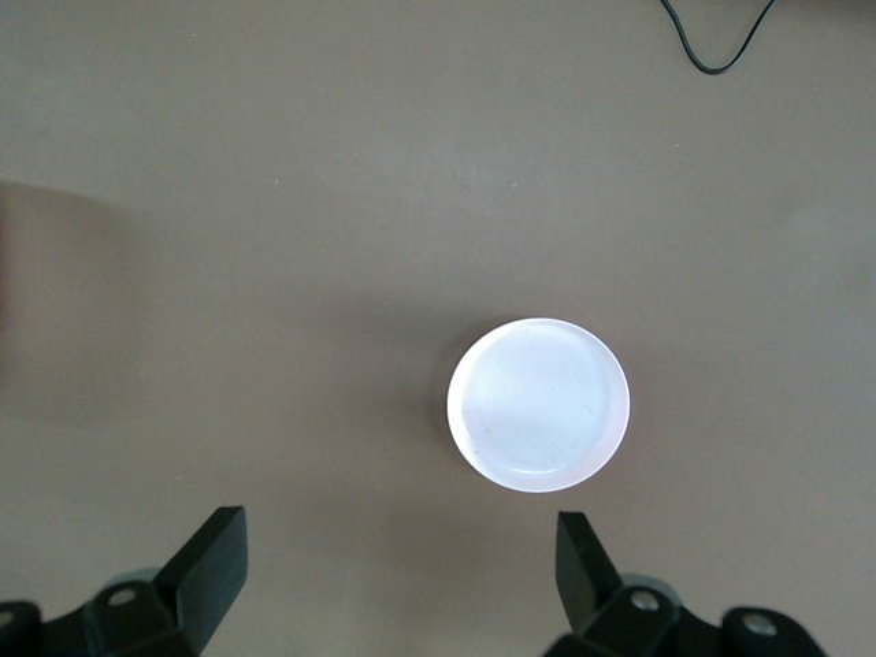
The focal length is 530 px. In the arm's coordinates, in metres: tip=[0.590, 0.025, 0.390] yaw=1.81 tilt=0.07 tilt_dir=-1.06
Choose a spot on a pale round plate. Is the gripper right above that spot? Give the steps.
Pale round plate: at (538, 405)
Going straight down, the gripper lands at: (453, 336)
Error right in the picture ~ 0.088 m
Error up in the picture ~ -0.074 m
Picture right, in the arm's axes = (cos(yaw), sin(yaw)) = (cos(1.81), sin(1.81)) = (-0.237, 0.972)
Picture up, in the arm's axes = (-sin(yaw), cos(yaw)) = (-0.972, -0.237)
Move = error right * picture right + error up * picture up = 0.088 * (-0.237, 0.972) + (-0.074) * (-0.972, -0.237) = (0.051, 0.103) m
Goal = tip + move = (0.590, 0.025) + (0.051, 0.103) = (0.641, 0.128) m
Distance to move = sqrt(0.051**2 + 0.103**2) = 0.115 m
Lined up (within 0.02 m)? 0.115 >= 0.02, so no
